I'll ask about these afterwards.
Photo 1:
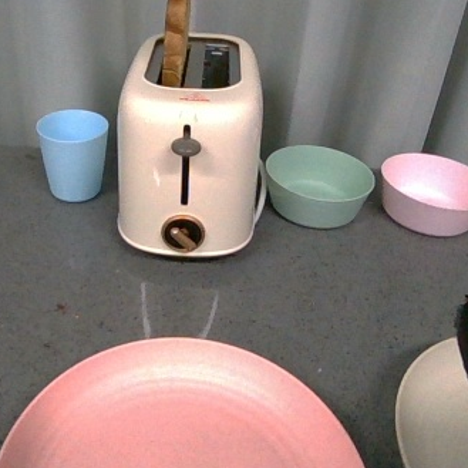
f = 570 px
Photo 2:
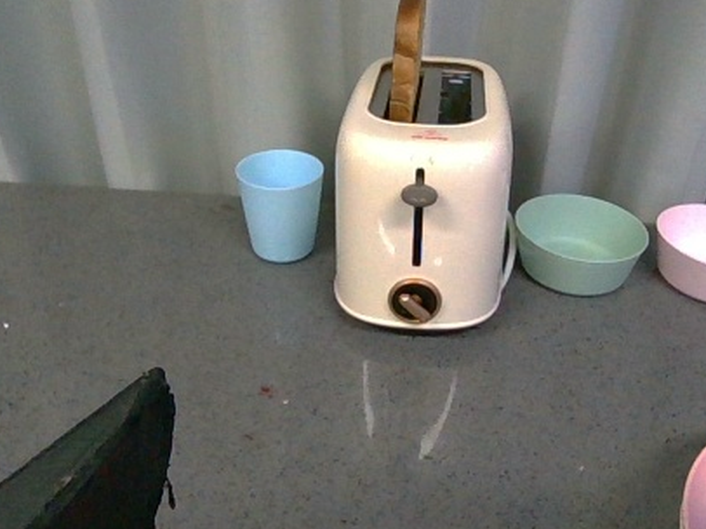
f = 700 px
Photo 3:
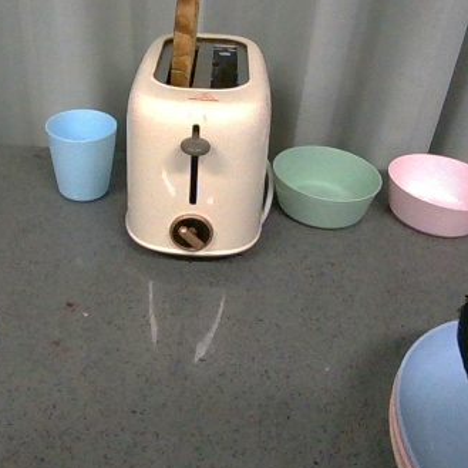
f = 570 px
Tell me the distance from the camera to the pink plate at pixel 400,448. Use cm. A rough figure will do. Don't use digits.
thirty-three centimetres
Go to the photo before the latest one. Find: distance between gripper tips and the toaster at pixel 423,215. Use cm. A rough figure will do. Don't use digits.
thirty-nine centimetres
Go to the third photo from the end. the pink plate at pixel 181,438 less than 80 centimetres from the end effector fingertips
yes
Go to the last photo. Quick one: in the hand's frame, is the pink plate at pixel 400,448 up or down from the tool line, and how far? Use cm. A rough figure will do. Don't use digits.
twenty-two centimetres down
